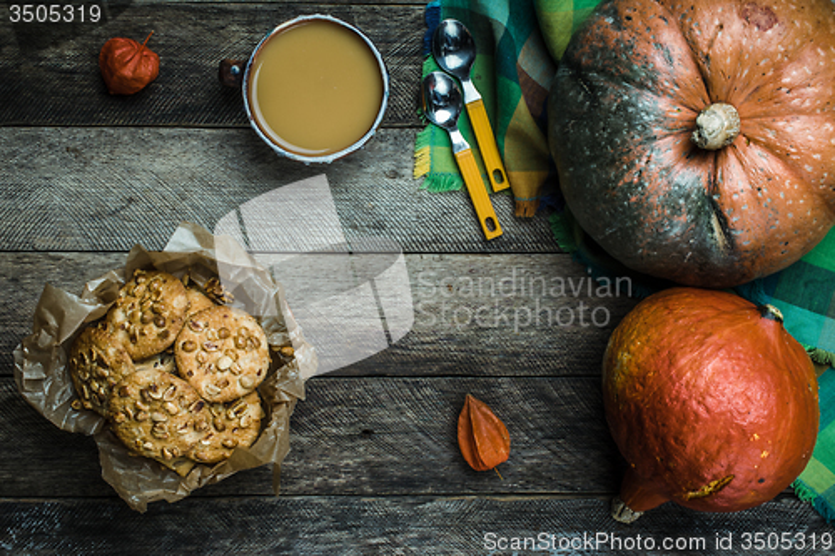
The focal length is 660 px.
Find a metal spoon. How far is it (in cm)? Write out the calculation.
Position in the image: (460, 67)
Opposite edges: (445, 20), (501, 189)
Size in the image = sqrt((501 - 445)^2 + (189 - 20)^2) = 178 px
Physical size: about 13.1 cm
Depth = focal length * physical size / size in the image = 660 * 13.1 / 178 = 48.6 cm
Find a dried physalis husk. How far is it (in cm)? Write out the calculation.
Position in the image: (481, 436)
Opposite edges: (468, 394), (493, 466)
Size in the image = sqrt((493 - 468)^2 + (466 - 394)^2) = 76 px
Physical size: about 5.5 cm
Depth = focal length * physical size / size in the image = 660 * 5.5 / 76 = 47.8 cm
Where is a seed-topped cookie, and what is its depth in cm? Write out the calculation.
Position in the image: (157, 414)
Opposite edges: (111, 396), (204, 433)
Size in the image = sqrt((204 - 111)^2 + (433 - 396)^2) = 100 px
Physical size: about 6.2 cm
Depth = focal length * physical size / size in the image = 660 * 6.2 / 100 = 40.9 cm
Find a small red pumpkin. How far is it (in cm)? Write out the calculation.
Position in the image: (707, 403)
Opposite edges: (680, 288), (733, 510)
Size in the image = sqrt((733 - 680)^2 + (510 - 288)^2) = 228 px
Physical size: about 14.3 cm
Depth = focal length * physical size / size in the image = 660 * 14.3 / 228 = 41.4 cm
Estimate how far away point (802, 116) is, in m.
0.400
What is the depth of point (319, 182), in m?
0.494
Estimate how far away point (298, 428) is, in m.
0.492
